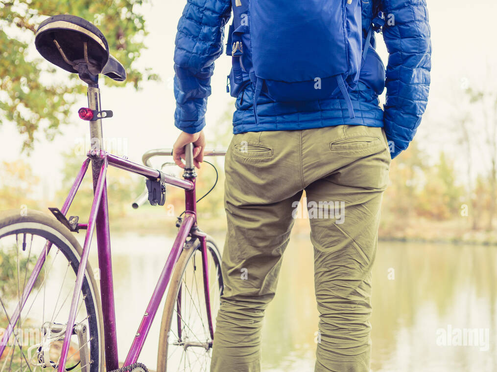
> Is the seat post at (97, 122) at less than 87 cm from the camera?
No
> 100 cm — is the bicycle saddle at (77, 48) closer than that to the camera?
No
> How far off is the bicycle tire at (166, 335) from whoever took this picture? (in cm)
Its depth is about 185 cm.
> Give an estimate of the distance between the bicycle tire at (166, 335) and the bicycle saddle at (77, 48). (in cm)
About 73 cm apart.
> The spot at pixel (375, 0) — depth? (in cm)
163 cm or so.
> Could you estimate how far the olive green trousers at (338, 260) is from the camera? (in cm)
159 cm or so.
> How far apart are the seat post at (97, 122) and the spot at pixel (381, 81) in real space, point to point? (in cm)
Just about 63 cm.
